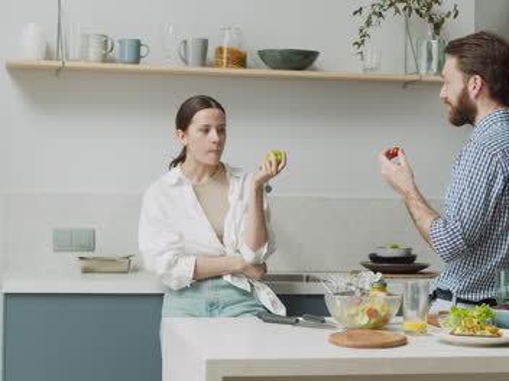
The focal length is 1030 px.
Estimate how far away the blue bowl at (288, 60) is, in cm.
423.0
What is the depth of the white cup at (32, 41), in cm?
409.0
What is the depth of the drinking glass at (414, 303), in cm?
240.8
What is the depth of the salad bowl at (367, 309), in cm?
240.8
